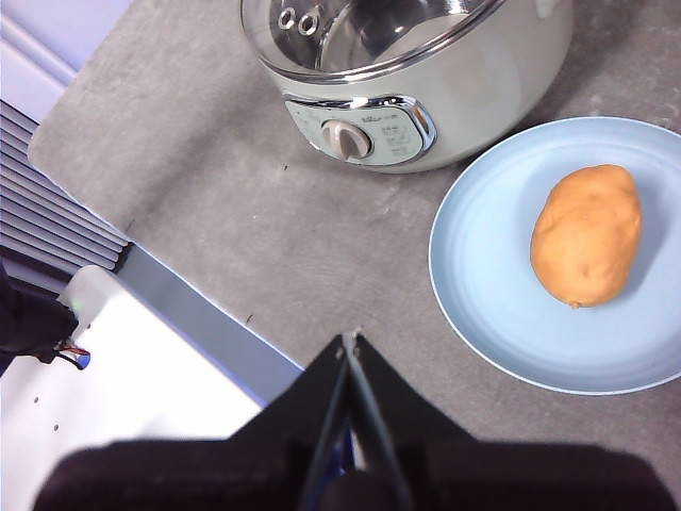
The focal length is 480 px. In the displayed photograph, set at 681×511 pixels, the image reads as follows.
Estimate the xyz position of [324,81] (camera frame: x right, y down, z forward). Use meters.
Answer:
(-0.017, -0.117, 0.327)

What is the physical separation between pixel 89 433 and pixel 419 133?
42.5 centimetres

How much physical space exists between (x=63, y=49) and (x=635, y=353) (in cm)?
147.0

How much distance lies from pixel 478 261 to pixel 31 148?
0.69m

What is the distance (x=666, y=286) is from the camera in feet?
1.02

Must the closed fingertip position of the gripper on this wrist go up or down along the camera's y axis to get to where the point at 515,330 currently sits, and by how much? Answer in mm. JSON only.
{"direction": "down", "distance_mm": 28}

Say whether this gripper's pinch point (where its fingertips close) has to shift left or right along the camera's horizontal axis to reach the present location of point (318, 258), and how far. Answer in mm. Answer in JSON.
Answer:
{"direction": "left", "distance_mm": 28}

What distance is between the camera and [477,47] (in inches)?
11.94

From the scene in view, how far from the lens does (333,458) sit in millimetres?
103

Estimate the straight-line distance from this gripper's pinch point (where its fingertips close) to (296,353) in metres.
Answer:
0.28

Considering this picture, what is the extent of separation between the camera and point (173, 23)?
693 millimetres

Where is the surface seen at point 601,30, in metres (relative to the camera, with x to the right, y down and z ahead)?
(0.214, -0.190, 0.408)

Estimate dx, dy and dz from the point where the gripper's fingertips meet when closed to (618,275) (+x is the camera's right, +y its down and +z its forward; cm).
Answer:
(16.4, -1.3, 15.9)

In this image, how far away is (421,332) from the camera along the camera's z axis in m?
0.37

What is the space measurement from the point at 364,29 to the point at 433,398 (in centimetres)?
35.9

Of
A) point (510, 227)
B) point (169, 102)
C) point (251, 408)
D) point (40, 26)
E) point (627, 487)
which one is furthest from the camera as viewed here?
point (40, 26)

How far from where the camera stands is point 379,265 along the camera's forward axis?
40.8 centimetres

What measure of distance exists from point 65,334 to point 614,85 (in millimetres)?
582

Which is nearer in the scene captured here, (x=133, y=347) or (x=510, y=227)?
(x=510, y=227)

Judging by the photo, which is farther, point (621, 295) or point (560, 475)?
point (621, 295)

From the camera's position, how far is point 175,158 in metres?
0.57

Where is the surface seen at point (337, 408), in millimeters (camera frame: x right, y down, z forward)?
(-2, 33, 103)

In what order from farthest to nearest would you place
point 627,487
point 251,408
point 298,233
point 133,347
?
point 133,347, point 298,233, point 251,408, point 627,487

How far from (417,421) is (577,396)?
27.0 cm

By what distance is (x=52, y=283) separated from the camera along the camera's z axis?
153.0 cm

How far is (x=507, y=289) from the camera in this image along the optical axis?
0.35 meters

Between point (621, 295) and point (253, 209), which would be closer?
point (621, 295)
